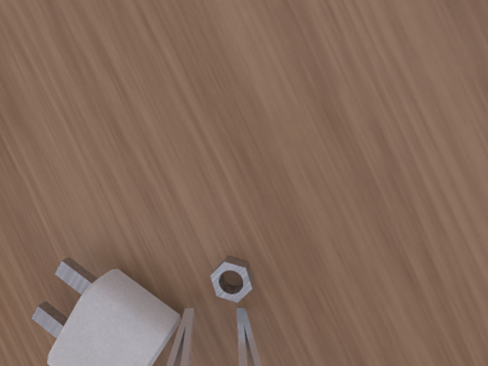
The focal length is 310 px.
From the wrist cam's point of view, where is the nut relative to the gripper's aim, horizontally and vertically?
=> Right: 0.5 centimeters / up: 0.9 centimeters
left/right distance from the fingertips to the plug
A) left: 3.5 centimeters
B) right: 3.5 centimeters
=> A
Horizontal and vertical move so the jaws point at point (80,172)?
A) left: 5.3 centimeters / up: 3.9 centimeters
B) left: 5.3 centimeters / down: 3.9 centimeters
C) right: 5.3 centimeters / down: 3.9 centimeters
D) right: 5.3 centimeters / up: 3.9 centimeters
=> A
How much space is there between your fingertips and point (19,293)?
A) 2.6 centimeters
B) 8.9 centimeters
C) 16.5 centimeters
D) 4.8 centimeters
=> B
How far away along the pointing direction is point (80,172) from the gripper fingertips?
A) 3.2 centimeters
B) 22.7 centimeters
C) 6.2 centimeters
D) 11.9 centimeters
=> A
